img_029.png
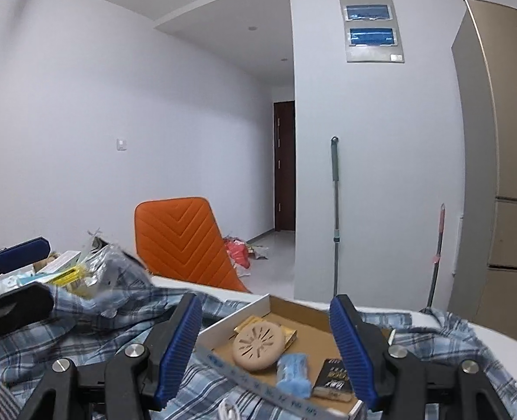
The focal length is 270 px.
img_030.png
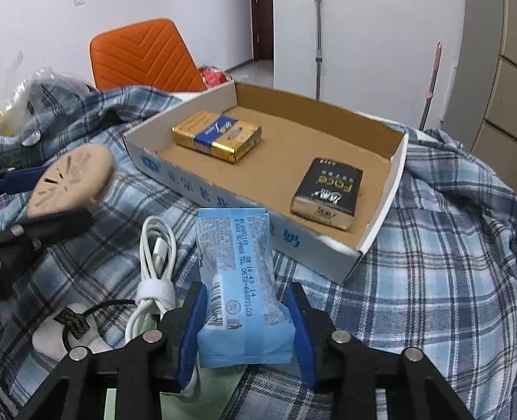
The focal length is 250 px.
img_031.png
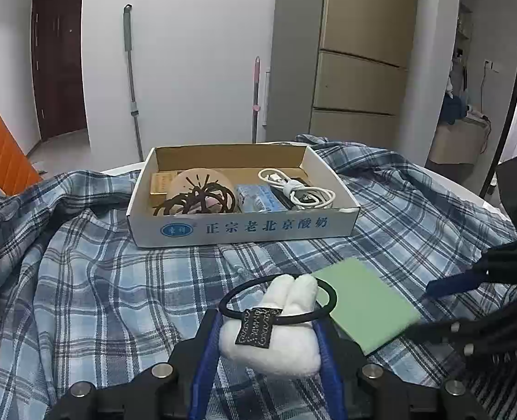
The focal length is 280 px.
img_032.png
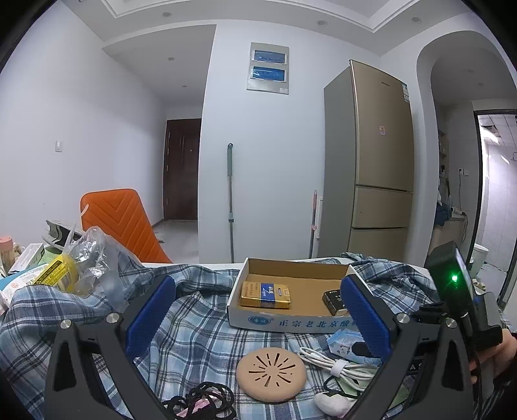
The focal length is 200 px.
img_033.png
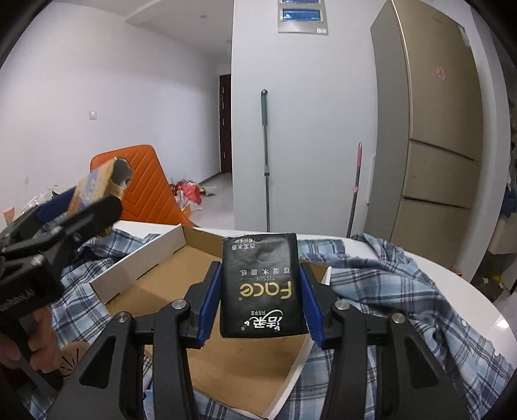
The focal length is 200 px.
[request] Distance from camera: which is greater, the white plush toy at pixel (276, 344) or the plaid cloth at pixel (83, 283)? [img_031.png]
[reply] The plaid cloth is more distant.
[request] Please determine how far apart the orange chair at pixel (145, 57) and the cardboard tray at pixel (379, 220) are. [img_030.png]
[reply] Straight line: 0.936 metres.
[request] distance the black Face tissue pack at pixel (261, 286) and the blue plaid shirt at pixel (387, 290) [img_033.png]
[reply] About 0.174 metres.
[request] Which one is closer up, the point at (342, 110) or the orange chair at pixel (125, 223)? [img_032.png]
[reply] The orange chair at pixel (125, 223) is closest.
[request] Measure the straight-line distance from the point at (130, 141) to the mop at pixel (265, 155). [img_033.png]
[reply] The distance is about 1.560 metres.
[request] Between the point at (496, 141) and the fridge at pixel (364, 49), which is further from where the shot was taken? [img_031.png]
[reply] Probably the point at (496, 141).
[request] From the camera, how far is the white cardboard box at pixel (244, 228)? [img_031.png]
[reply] About 0.279 metres.
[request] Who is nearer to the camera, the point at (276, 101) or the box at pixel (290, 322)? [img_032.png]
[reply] The box at pixel (290, 322) is closer to the camera.
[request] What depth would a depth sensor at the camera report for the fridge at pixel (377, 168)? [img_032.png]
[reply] Maybe 1.001 metres.
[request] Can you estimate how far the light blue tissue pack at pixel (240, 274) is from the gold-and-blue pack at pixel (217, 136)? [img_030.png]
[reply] It comes to 0.186 metres.
